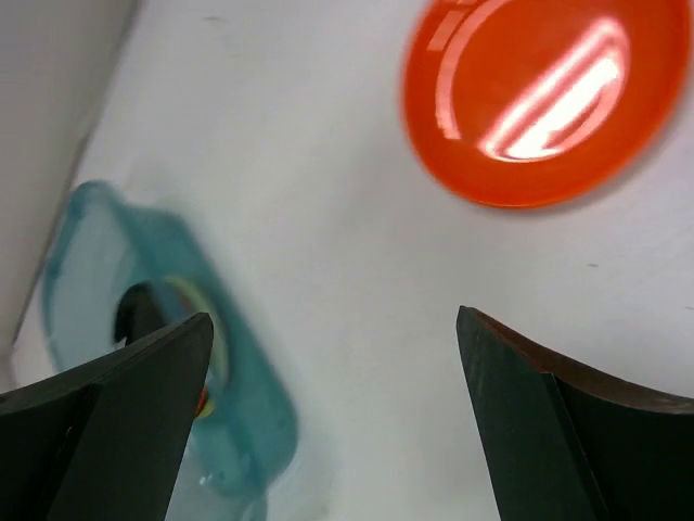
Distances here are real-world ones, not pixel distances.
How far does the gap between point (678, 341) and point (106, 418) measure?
25.6 cm

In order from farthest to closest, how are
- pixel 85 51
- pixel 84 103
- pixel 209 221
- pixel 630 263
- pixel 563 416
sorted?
pixel 84 103 → pixel 85 51 → pixel 209 221 → pixel 630 263 → pixel 563 416

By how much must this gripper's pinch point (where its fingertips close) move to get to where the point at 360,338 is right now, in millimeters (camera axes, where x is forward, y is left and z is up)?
(187, -14, -39)

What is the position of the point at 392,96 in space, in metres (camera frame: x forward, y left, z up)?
(0.302, -0.030, 0.118)

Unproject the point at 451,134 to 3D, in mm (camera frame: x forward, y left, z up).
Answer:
(270, -65, 82)

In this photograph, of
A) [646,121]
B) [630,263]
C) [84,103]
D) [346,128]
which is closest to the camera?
[646,121]

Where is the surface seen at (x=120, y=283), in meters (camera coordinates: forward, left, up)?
(0.539, 0.289, -0.026)

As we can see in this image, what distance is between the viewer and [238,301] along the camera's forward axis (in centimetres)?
42.0

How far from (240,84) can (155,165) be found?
160mm

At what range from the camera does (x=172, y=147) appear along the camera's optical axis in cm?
46.1

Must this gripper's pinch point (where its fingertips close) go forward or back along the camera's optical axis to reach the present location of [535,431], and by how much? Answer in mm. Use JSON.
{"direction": "back", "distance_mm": 61}

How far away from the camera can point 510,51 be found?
24.4cm

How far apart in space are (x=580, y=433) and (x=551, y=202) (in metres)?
0.19

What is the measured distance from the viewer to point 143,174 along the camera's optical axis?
500 millimetres

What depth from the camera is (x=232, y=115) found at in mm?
401

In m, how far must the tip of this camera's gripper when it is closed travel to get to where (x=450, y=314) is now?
0.16

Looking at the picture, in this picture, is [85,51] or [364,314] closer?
[364,314]

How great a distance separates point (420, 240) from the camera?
0.30 m

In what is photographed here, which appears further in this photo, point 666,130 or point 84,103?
point 84,103

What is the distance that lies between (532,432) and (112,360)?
0.310 ft

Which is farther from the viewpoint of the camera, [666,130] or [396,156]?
[396,156]

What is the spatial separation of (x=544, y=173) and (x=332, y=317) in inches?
7.57

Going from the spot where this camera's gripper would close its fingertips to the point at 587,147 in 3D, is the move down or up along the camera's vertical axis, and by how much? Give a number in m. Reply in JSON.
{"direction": "up", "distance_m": 0.081}

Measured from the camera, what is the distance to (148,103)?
1.581 ft

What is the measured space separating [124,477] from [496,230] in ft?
0.77

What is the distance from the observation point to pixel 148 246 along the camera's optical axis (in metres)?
0.36

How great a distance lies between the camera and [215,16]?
404mm
